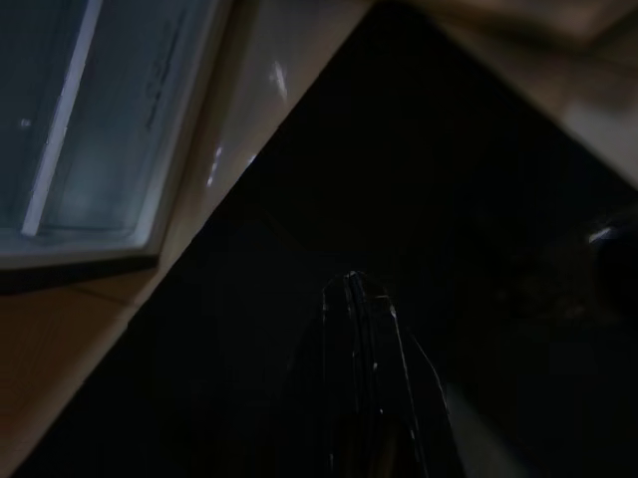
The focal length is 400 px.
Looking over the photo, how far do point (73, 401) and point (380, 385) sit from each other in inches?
28.08

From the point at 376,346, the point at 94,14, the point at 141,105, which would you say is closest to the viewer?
the point at 376,346

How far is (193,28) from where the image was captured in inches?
21.14

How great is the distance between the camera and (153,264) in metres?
0.61

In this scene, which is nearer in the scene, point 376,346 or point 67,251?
point 376,346

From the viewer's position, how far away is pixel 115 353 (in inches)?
24.40

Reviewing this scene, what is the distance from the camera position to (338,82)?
0.63m

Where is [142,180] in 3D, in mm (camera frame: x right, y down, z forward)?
(-247, -80, 543)

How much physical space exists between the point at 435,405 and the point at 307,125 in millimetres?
591

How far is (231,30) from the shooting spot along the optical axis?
2.038ft

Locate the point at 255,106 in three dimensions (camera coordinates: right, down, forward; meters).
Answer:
(-0.103, -0.209, 0.621)

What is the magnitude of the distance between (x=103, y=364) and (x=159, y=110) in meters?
0.40

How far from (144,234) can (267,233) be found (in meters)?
0.18

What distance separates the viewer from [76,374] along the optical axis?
24.34 inches

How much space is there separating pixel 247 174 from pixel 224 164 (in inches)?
1.60

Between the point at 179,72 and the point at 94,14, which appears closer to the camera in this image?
the point at 94,14

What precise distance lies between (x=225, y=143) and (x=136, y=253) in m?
0.21

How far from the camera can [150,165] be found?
21.59 inches

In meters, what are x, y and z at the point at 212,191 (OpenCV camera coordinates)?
(-0.170, -0.074, 0.620)

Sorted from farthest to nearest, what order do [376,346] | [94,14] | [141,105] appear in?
1. [141,105]
2. [94,14]
3. [376,346]

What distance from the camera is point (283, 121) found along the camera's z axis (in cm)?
62.1

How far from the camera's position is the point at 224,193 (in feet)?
2.03

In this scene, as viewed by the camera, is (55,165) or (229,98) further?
(229,98)
